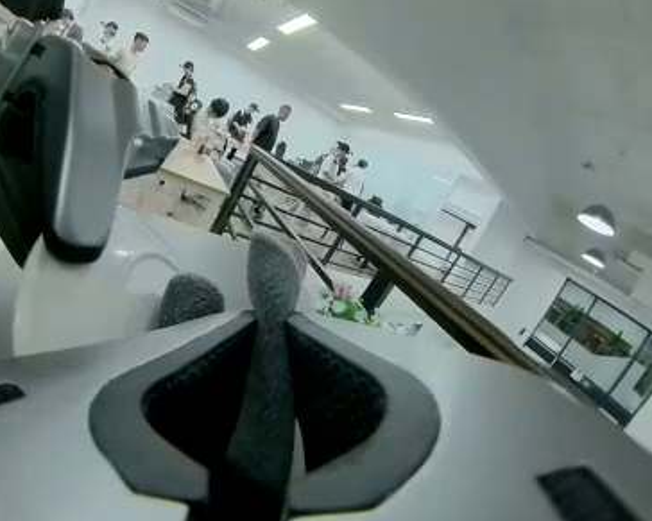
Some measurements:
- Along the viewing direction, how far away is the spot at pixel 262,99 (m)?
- Maybe 5.670 meters.
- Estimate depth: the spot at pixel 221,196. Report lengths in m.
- Estimated at 1.393 meters.
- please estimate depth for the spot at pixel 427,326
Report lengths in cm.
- 498.1 centimeters, roughly.
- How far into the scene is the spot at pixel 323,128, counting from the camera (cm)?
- The depth is 588.0 centimeters.
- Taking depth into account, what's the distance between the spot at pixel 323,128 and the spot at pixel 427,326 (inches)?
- Looks like 186.6 inches.
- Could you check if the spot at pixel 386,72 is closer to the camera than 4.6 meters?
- Yes.
